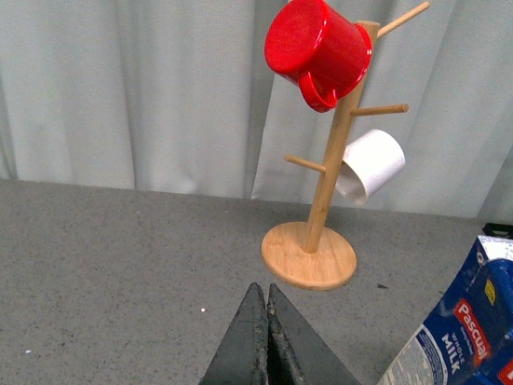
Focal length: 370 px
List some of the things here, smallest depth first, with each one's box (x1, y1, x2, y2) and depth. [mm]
1. red mug: [264, 0, 371, 112], 297 mm
2. white mug: [336, 130, 405, 205], 423 mm
3. wooden mug rack: [262, 2, 429, 290], 499 mm

